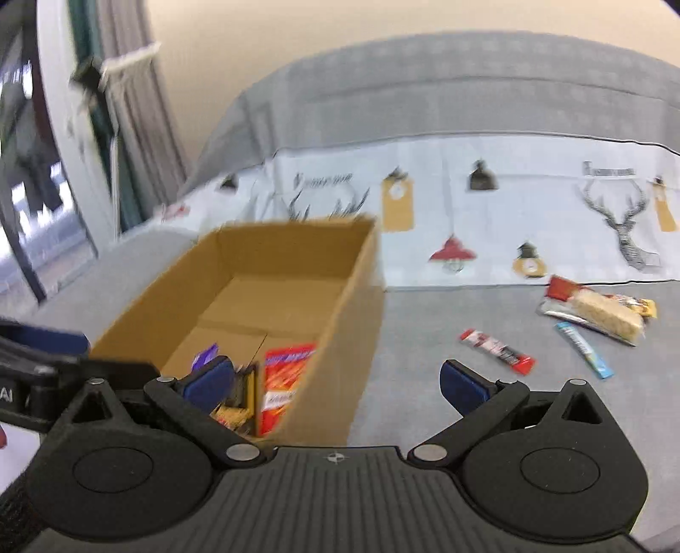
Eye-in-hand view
[request] is the camera less than 100 mm away from the beige cracker pack located at [595, 313]
(yes/no)
[reply] No.
[request] I want to know how far the red packet located at [283, 379] is from the camera. Use millimeters.
[reply] 336
[request] Of the two, the surface at [311, 180] and the dark brown bar located at [242, 386], which one is farther back?
[reply] surface at [311, 180]
[request] need distance the surface at [139, 213] to the blue stick located at [585, 349]
Use millimeters.
[reply] 1137
[request] I need to know which is nearer the camera, the white printed cloth located at [531, 221] or the blue stick located at [585, 349].
[reply] blue stick
